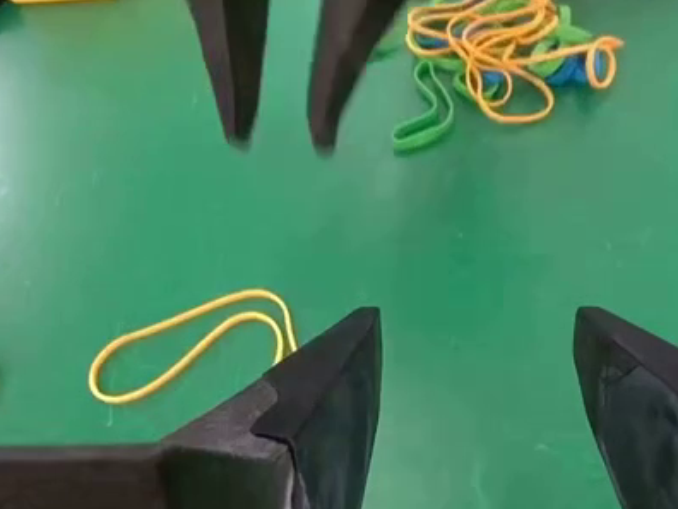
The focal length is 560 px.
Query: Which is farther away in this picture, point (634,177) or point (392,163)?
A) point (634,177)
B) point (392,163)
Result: B
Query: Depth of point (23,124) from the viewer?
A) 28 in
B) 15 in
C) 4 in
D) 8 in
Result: B
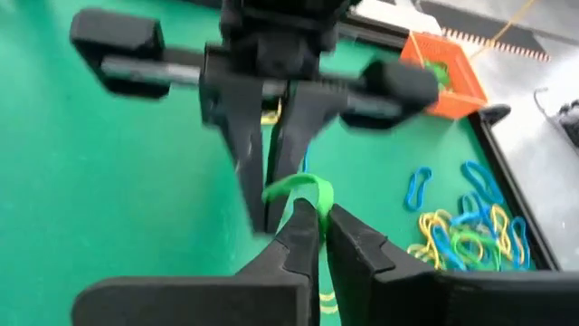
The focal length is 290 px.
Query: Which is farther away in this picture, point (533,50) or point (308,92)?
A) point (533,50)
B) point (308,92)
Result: A
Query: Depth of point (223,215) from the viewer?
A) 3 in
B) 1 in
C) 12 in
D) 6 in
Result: C
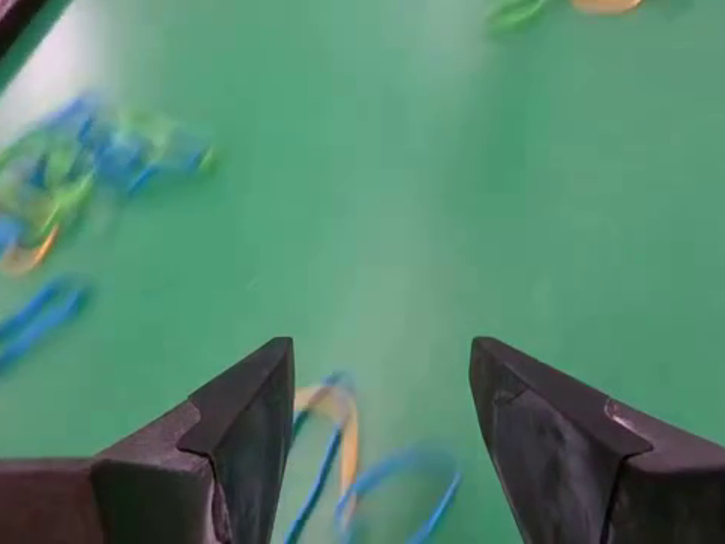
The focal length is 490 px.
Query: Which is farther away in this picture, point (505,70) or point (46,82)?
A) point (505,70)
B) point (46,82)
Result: B
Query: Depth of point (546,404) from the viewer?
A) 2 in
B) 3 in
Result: B
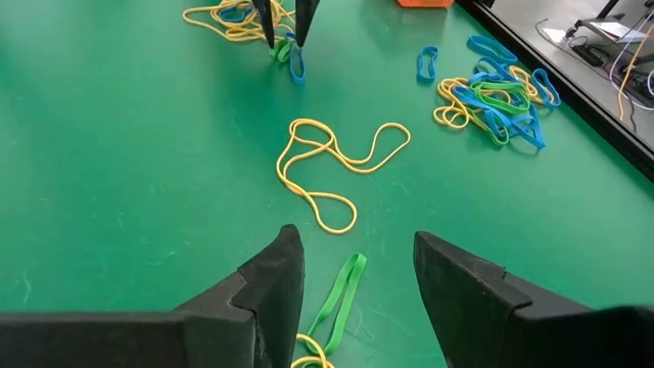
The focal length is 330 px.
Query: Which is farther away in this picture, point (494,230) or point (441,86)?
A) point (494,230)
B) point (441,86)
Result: B
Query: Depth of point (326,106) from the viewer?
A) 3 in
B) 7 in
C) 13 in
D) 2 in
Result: C
